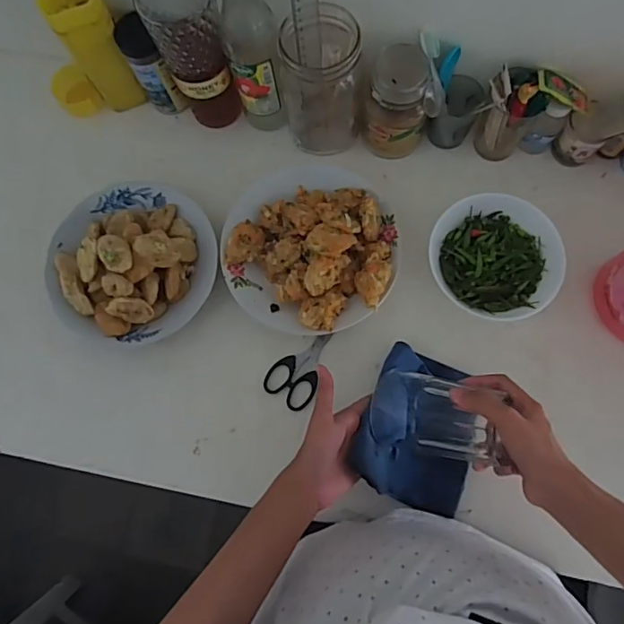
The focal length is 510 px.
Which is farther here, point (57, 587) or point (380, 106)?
point (57, 587)

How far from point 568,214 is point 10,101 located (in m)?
0.76

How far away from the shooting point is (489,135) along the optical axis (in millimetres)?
586

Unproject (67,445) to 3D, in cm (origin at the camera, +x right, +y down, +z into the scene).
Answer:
(-27.5, 14.9, 58.9)

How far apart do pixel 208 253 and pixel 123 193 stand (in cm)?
13.4

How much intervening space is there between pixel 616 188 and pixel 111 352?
2.063 feet

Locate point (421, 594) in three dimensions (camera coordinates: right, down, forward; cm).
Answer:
(7.4, 19.0, 35.5)

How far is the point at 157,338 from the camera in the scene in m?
0.58

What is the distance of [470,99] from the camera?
1.969 feet

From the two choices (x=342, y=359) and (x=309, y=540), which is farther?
(x=342, y=359)

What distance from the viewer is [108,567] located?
1302 millimetres

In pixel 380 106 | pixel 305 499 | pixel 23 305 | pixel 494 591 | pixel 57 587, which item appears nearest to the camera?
pixel 494 591

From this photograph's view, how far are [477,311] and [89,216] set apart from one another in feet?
1.52

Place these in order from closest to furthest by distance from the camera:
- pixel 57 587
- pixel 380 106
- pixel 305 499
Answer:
pixel 305 499 → pixel 380 106 → pixel 57 587

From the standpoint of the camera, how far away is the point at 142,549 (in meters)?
1.33

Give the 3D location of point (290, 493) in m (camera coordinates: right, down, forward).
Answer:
(-0.019, 0.156, 0.450)

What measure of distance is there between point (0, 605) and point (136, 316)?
43.20 inches

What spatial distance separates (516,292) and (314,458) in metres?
0.29

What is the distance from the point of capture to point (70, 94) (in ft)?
2.23

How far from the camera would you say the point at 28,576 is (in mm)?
1271

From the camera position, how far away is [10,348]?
625 mm

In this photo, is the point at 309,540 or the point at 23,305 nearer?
the point at 309,540

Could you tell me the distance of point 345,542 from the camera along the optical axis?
444 mm
